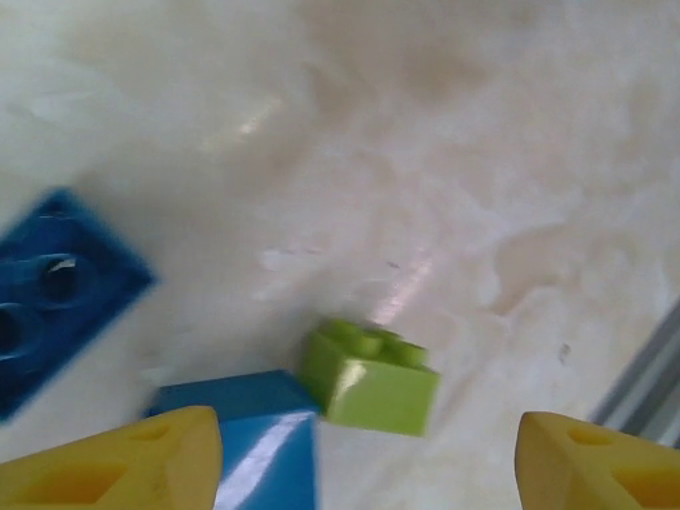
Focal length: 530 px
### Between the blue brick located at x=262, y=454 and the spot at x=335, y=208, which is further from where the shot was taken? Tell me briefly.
My answer is the spot at x=335, y=208.

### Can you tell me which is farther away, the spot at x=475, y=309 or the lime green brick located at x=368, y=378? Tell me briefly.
Probably the spot at x=475, y=309.

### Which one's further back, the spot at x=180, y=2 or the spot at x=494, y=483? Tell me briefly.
The spot at x=494, y=483 is further.

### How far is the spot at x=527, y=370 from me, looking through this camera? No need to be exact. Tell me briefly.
20 cm, roughly.

